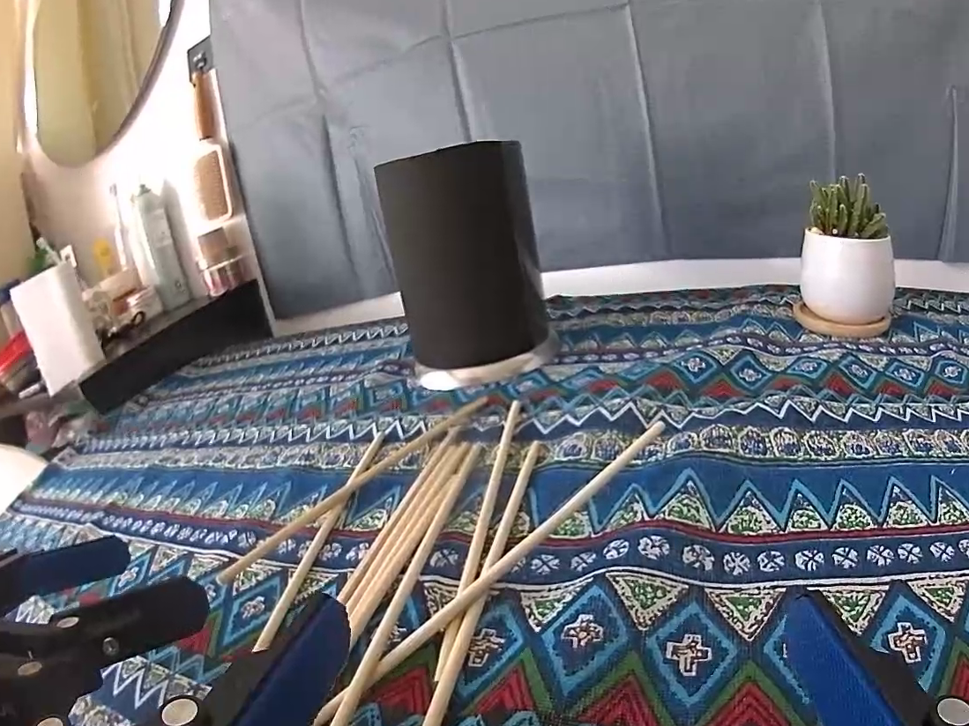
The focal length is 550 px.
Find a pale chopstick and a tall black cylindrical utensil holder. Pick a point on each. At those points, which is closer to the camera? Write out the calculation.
Pale chopstick: pixel (348, 489), depth ≈ 26.6 cm
Tall black cylindrical utensil holder: pixel (456, 211), depth ≈ 31.9 cm
Comparison: 26.6 < 31.9
Closer: pale chopstick
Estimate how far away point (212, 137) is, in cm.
59.5
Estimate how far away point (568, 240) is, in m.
0.603
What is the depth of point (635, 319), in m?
0.450
